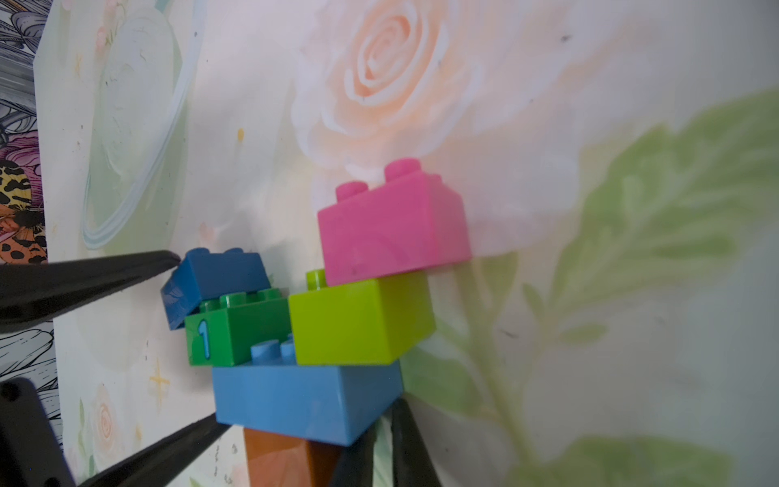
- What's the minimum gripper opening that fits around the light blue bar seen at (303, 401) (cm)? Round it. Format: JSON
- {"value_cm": 2}
